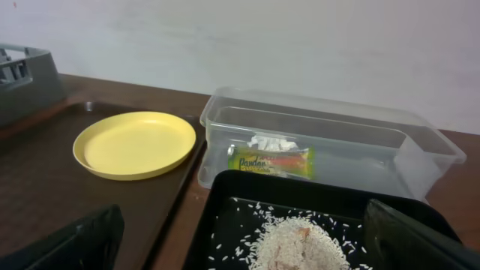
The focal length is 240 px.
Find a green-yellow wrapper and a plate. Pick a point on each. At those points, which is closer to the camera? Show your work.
Green-yellow wrapper: pixel (290, 163), depth ≈ 36.0 cm
Plate: pixel (137, 143), depth ≈ 40.5 cm
Comparison: 36.0 < 40.5
Closer: green-yellow wrapper
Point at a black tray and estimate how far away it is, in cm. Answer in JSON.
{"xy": [302, 196], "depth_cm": 30.4}
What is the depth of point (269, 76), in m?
0.57
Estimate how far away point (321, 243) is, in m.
0.27
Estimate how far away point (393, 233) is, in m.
0.08
